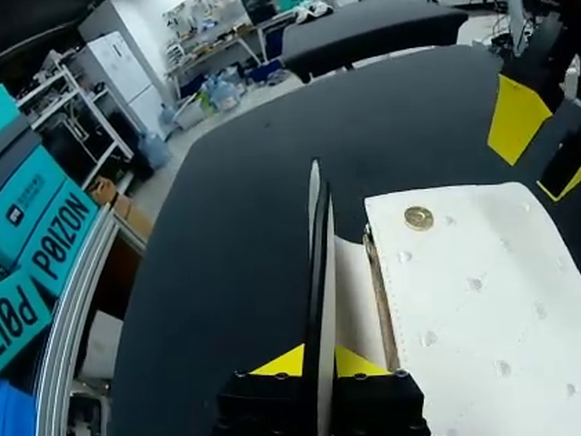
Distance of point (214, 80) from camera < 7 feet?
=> no
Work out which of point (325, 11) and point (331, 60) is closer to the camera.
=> point (331, 60)
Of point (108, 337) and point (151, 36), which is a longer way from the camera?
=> point (151, 36)
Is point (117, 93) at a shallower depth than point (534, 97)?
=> no
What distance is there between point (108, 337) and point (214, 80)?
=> 11.0 feet
